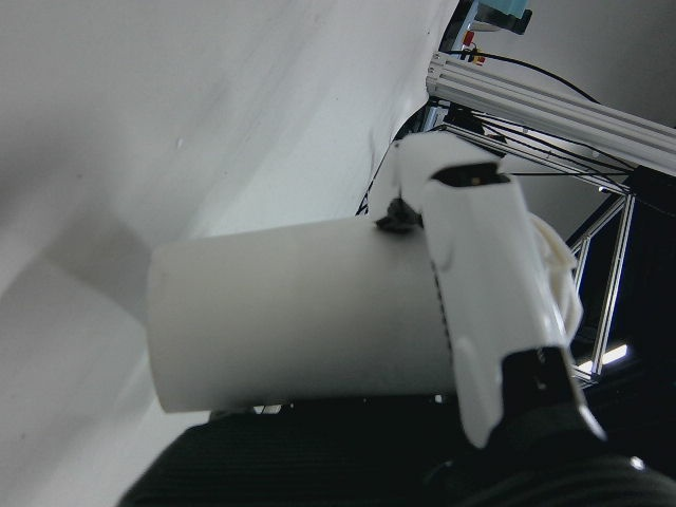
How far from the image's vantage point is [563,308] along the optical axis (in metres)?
0.101

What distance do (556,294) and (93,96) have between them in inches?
5.33

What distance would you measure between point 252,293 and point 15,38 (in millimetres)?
81

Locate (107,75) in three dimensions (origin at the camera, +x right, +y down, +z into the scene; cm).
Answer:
(-6.9, -5.4, 14.5)

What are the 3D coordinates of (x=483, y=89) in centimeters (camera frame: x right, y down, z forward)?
(21.3, -24.9, 72.7)

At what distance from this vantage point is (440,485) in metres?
0.080

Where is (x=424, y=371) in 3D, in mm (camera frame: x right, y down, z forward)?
(20, 28, 118)

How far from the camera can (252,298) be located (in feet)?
0.394

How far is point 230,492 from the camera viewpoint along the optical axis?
8.7 centimetres

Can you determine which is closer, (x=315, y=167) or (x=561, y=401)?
(x=561, y=401)

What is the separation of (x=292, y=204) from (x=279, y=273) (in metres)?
0.254

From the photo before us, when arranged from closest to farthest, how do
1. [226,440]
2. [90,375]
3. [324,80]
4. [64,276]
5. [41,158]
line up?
[226,440]
[41,158]
[64,276]
[90,375]
[324,80]

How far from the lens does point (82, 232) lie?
6.34 inches

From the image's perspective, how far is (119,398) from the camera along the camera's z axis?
227 mm

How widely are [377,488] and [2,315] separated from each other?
0.122 m

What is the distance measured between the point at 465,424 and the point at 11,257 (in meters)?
0.128

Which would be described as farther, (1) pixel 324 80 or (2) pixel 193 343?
(1) pixel 324 80

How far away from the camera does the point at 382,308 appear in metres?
0.117

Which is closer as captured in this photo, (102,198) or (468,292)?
(468,292)

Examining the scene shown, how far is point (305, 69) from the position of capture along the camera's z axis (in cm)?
29.3

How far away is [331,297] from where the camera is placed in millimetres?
118

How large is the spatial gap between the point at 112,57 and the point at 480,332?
130 millimetres

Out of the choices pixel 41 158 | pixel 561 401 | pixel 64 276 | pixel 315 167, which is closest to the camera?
pixel 561 401
